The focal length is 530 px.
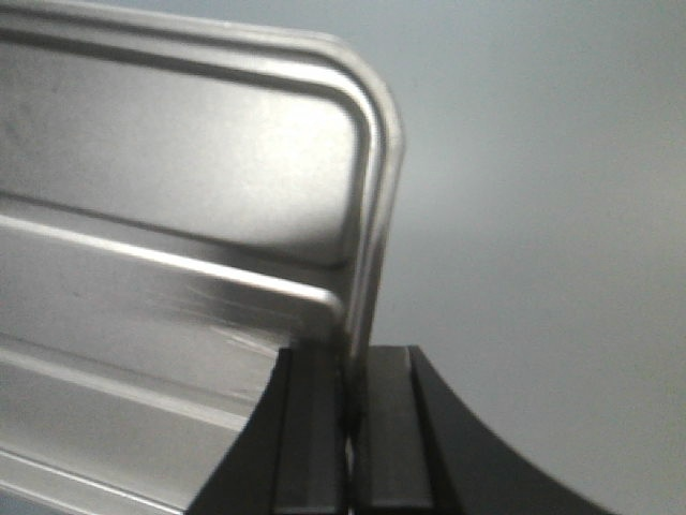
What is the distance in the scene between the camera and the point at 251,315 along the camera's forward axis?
0.13m

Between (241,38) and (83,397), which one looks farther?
(83,397)

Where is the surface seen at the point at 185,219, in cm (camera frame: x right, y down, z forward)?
(-3.7, -0.5, 12.7)

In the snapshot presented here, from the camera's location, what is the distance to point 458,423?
8.5 cm

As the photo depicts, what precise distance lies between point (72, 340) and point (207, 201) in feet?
0.18

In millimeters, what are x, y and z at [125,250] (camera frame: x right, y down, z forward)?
(-53, 3, 130)

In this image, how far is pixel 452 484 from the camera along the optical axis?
0.226ft

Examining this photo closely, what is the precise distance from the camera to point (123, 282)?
13.3cm

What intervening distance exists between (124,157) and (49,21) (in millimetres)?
31

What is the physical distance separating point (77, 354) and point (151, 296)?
0.100 feet

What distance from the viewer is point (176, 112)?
0.392ft

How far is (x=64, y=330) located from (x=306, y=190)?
78 mm

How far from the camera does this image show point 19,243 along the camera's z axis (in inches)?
5.21

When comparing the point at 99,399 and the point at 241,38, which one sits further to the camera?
the point at 99,399

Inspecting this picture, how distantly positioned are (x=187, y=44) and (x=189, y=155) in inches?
0.96

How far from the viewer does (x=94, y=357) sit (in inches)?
5.60

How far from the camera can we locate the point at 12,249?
0.438 ft

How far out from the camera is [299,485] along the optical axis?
0.244 feet

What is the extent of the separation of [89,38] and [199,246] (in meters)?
0.05

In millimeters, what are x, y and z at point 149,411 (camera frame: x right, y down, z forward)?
(-51, 46, 141)

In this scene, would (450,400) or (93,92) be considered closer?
(450,400)
